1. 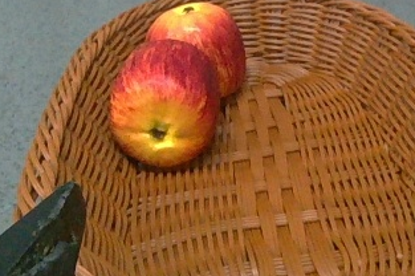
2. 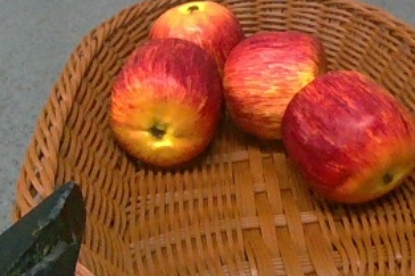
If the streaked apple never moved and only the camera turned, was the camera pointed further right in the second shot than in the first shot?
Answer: no
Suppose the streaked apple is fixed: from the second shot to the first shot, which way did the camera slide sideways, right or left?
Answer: right
